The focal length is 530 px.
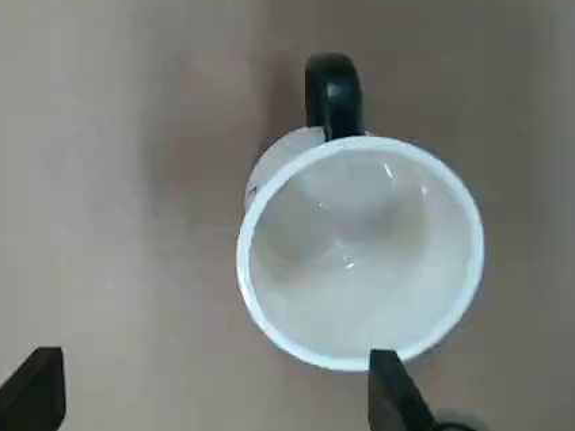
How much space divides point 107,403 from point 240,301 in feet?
0.33

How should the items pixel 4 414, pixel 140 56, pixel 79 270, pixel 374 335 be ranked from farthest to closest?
pixel 79 270
pixel 140 56
pixel 374 335
pixel 4 414

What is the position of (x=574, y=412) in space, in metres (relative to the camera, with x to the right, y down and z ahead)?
(0.172, 0.119, 0.336)

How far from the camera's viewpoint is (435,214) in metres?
0.23

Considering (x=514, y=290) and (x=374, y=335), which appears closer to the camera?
(x=374, y=335)

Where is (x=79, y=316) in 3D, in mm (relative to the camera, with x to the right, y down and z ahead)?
(-116, 56, 287)

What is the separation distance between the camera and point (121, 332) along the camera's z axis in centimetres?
29.2

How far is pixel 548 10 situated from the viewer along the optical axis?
0.27m

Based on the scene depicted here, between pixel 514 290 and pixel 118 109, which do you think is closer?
pixel 118 109

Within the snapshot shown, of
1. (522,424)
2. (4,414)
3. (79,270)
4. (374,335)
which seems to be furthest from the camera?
(522,424)

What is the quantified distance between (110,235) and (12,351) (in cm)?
9.1

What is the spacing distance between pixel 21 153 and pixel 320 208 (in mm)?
158

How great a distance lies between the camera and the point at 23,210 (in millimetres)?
267

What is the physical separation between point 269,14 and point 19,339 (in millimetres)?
223

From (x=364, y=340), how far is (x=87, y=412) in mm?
179

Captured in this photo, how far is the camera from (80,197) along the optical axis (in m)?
0.27

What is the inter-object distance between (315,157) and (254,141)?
89mm

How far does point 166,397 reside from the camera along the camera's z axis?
307 millimetres

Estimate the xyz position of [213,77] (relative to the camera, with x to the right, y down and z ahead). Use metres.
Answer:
(-0.037, -0.069, 0.259)

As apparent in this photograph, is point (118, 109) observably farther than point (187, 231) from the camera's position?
No

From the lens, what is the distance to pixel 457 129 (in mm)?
279

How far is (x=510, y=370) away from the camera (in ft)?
1.06

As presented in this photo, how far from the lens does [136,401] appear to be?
0.31 m
